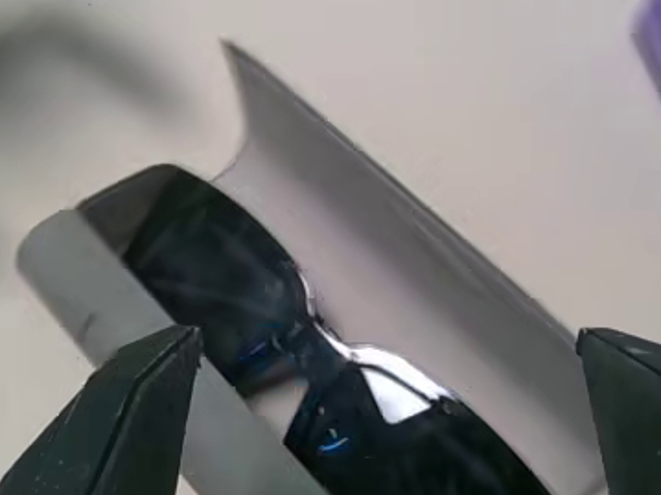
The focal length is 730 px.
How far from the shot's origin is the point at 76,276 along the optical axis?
7.50 inches

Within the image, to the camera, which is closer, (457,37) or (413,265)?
(413,265)

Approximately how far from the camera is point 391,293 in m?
0.222

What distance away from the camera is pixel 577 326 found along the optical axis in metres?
0.222

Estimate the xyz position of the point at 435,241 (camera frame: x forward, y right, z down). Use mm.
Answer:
(191, 27, -1)

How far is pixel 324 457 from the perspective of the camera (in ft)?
0.547

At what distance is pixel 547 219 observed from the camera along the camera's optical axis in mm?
245

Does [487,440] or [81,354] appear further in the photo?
[81,354]

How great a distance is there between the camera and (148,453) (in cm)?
9.7

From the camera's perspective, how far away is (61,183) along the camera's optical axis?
236 millimetres

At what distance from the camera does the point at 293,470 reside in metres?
0.163

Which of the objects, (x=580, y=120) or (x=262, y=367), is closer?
(x=262, y=367)

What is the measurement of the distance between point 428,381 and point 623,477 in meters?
0.081

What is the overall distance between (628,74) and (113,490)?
0.266m

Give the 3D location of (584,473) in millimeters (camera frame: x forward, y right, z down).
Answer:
(195, 69, 61)

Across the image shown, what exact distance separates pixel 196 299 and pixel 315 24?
144mm

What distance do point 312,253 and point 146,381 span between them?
0.129 meters
